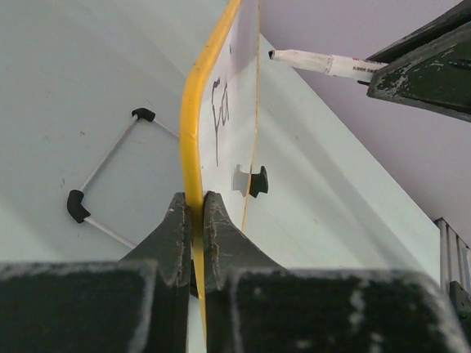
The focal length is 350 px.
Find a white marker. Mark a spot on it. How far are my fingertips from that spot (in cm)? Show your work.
Where the fingertips would meet: pixel (200, 202), depth ~ 14.9 cm
White marker: pixel (354, 69), depth ~ 16.9 cm
Ahead = object depth - fingertip depth = 16.9 - 14.9 = 2.0 cm
Right of the fingertips ~ 7.4 cm
Down from the fingertips ~ -6.2 cm
Total distance = sqrt(ahead**2 + right**2 + down**2) = sqrt(2.0**2 + 7.4**2 + (-6.2)**2) = 9.9 cm
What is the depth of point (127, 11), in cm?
50.3
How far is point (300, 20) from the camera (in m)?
0.781
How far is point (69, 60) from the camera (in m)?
0.370
